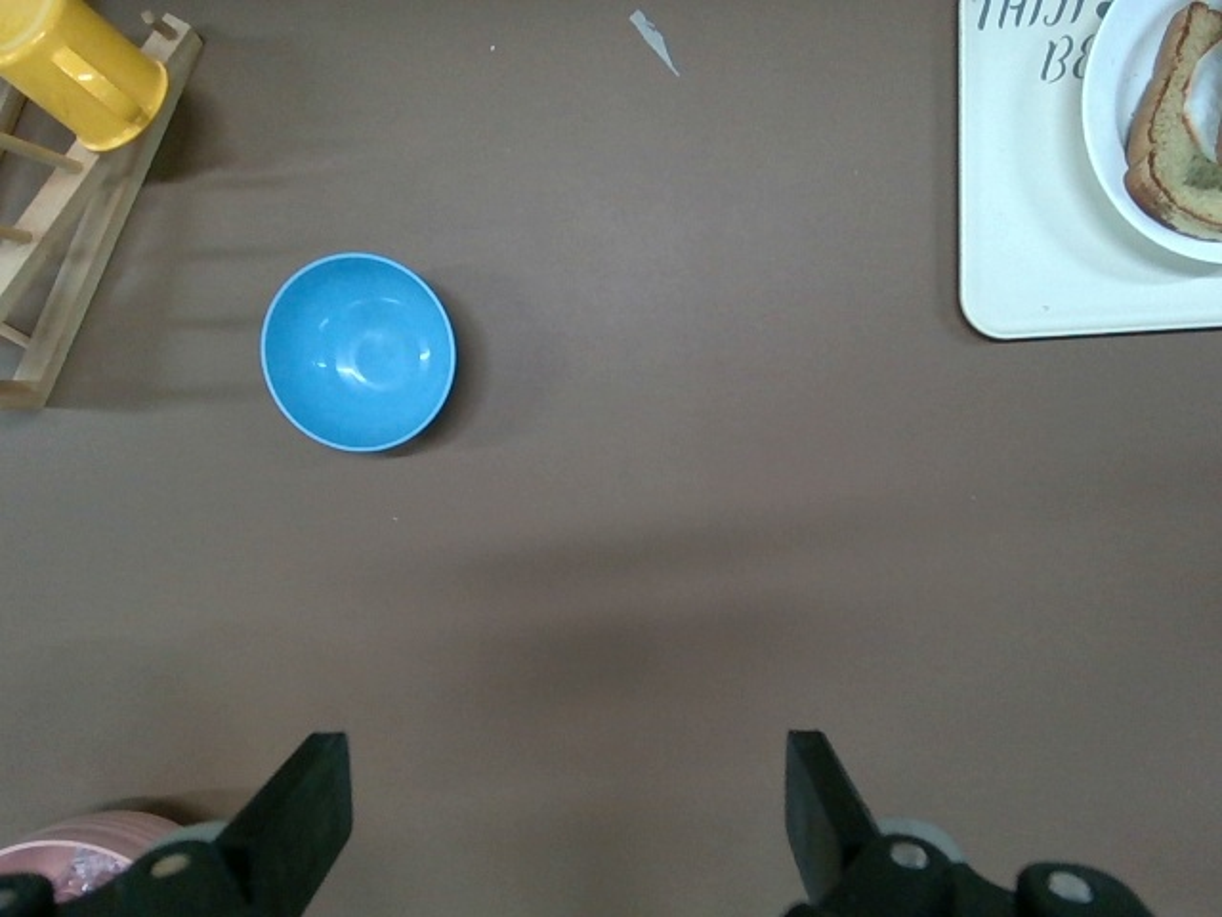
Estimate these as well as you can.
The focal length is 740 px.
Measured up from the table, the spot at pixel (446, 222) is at 0.0 centimetres.
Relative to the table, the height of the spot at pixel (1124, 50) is 1.6 centimetres.
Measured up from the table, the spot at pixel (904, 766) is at 0.0 centimetres.
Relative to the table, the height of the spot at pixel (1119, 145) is 1.6 centimetres.
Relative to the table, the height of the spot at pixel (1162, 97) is 2.8 centimetres.
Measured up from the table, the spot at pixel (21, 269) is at 6.0 centimetres.
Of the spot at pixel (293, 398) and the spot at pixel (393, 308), the spot at pixel (293, 398) is higher.
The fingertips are 40.1 centimetres off the table.
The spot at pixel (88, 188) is 3.4 centimetres above the table.
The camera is 55.7 centimetres above the table.
